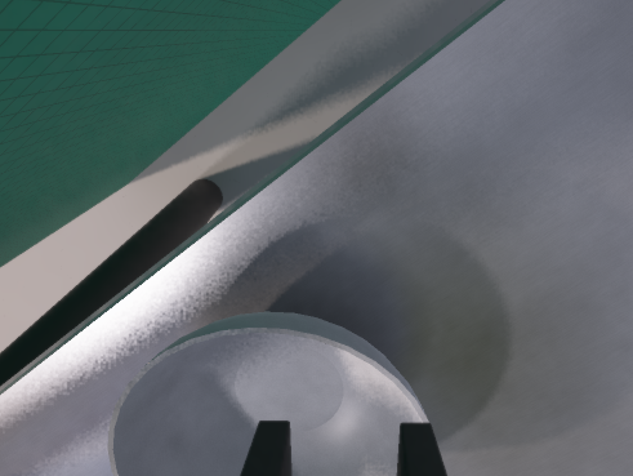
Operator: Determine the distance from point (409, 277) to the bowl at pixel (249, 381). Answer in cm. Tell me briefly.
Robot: My estimate is 13.1 cm.
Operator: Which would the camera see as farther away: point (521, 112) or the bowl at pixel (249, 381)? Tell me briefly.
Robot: It's the bowl at pixel (249, 381).
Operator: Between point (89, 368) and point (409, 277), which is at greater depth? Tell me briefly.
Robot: Looks like point (89, 368).
